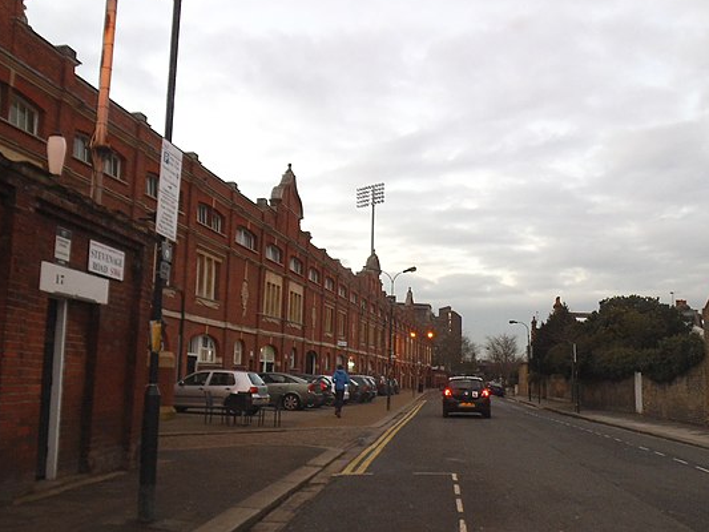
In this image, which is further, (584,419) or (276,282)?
(276,282)

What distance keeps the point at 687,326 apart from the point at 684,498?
3819cm

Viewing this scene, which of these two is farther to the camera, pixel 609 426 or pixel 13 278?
pixel 609 426

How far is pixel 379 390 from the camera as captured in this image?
172 feet

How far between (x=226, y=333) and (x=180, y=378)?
19.5ft

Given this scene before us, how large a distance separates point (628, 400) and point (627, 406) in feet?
1.29

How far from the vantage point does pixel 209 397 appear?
72.2 feet

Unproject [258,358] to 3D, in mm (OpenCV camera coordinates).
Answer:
(-5366, 5160, 41335)

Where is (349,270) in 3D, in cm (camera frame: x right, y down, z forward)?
(-51, 41, 6532)

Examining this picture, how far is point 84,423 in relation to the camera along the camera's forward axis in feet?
33.3

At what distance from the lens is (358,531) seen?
26.6 ft

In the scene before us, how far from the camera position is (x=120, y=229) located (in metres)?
10.7

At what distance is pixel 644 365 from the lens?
1447 inches

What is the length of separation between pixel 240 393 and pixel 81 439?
14.0 meters

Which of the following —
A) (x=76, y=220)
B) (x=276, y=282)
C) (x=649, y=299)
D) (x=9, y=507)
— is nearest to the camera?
(x=9, y=507)

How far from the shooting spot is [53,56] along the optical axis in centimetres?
2335

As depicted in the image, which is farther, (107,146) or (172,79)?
(107,146)

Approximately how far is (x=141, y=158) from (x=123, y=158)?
1026mm

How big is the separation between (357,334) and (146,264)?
2268 inches

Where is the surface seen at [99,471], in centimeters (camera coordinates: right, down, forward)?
(-360, 289, 1035)

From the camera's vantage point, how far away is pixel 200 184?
3334cm

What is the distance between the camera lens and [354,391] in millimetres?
40764

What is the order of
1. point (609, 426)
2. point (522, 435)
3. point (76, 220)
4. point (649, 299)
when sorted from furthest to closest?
1. point (649, 299)
2. point (609, 426)
3. point (522, 435)
4. point (76, 220)
